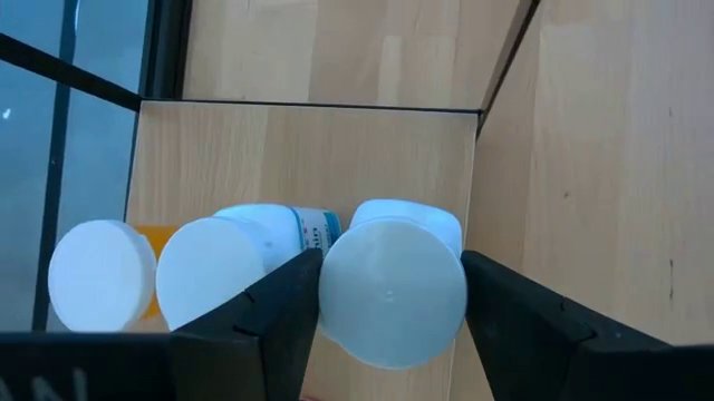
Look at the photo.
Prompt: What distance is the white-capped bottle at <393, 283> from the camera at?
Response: 94 millimetres

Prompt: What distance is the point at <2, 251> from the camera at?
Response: 1244 millimetres

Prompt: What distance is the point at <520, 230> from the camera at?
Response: 210 millimetres

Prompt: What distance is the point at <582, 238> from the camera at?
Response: 201 millimetres

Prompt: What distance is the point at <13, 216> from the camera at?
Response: 1278 millimetres

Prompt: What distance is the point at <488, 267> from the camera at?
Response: 90 millimetres

